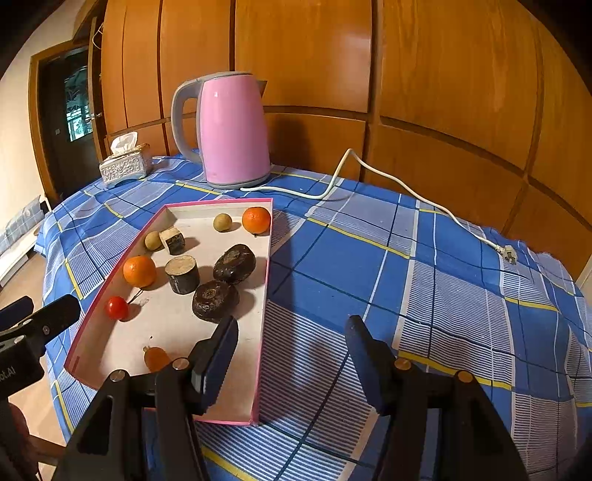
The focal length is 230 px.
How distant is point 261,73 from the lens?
435 mm

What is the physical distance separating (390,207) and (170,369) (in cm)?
42.8

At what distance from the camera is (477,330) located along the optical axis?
194 millimetres

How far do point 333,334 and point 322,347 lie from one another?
0.71 inches

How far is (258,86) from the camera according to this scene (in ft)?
1.141

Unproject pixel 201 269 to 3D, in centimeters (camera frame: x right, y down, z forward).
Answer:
(-10.8, 1.3, 25.6)

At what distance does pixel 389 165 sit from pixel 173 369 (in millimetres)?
521

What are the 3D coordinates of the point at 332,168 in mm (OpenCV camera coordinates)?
(97, -214, 512)

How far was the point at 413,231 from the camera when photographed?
344 mm

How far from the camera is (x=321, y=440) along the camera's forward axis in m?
0.125

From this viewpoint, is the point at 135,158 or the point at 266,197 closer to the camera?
the point at 266,197

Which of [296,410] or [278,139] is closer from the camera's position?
[296,410]

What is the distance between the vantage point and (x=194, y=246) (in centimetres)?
29.1

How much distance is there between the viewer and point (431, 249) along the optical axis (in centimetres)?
30.9

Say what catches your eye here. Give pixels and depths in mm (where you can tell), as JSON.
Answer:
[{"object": "red tomato", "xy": [117, 307], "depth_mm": 180}, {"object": "silver tissue box", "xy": [126, 167], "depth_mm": 535}, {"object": "small orange fruit", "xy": [155, 358], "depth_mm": 148}, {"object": "pink kettle", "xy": [233, 128], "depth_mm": 363}, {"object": "loose plug", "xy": [508, 254]}, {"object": "pink-rimmed tray", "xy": [261, 296]}]

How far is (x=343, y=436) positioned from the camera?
0.127m

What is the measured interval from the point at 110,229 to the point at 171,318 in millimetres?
301

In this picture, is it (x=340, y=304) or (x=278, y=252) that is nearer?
(x=340, y=304)
